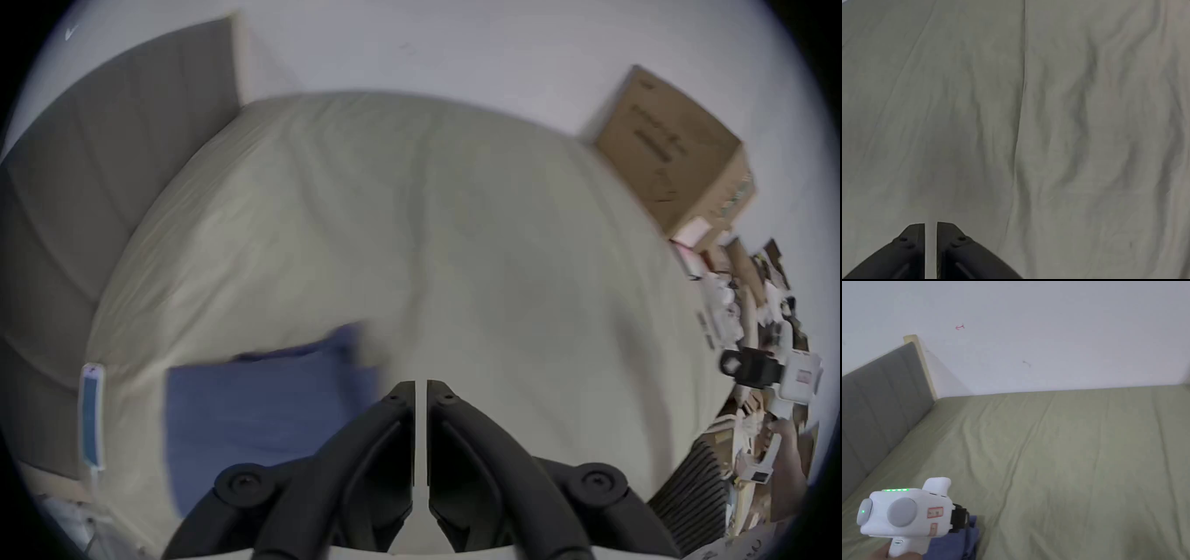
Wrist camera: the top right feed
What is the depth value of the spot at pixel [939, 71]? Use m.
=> 0.367m
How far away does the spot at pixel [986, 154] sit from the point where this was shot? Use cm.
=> 28.3cm
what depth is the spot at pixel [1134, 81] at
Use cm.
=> 31.4cm
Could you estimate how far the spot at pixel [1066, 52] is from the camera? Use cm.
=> 35.4cm
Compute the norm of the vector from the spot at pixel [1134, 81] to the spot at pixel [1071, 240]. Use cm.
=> 22.1cm
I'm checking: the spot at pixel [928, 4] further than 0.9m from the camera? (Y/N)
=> N
